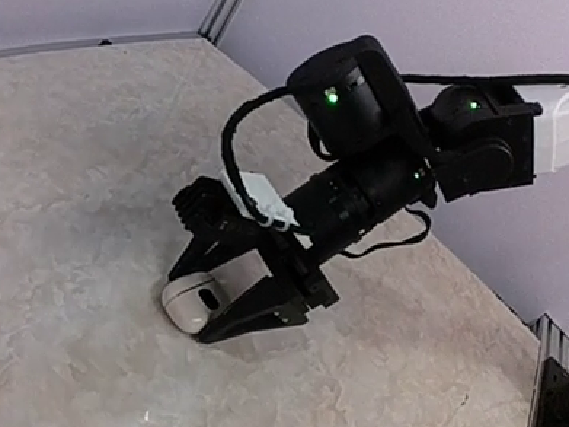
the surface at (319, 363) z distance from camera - 42 cm
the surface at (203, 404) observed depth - 33 cm
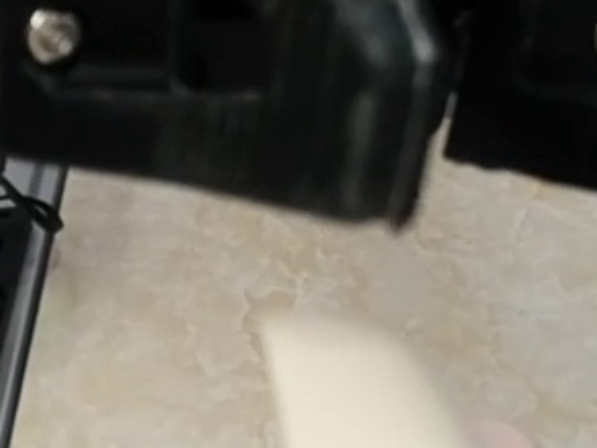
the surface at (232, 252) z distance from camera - 61 cm
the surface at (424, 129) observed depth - 7 cm
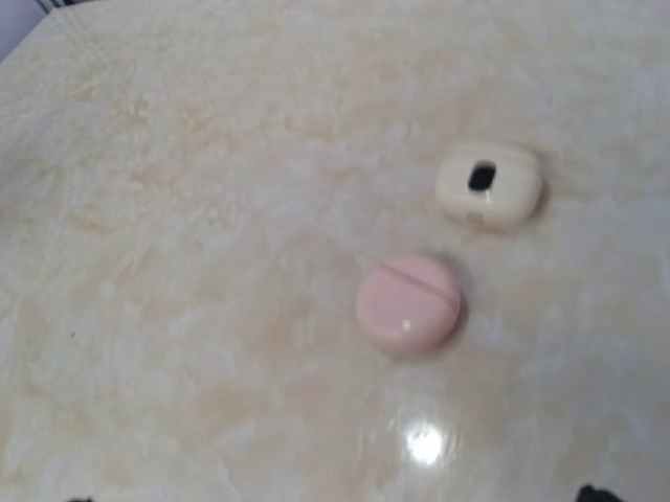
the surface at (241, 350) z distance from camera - 28 cm
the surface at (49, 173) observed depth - 46 cm
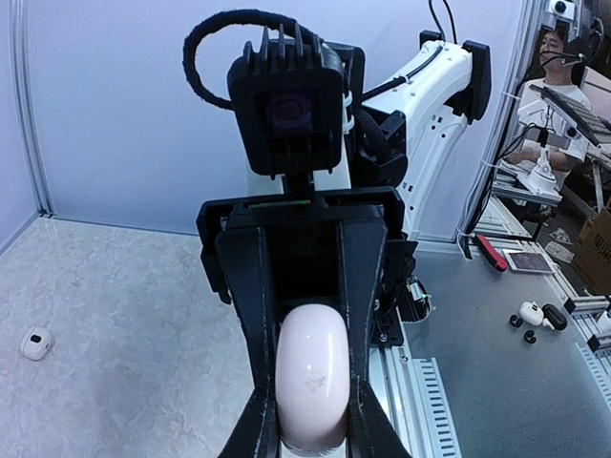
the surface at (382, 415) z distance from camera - 7 cm
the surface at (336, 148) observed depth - 12 cm
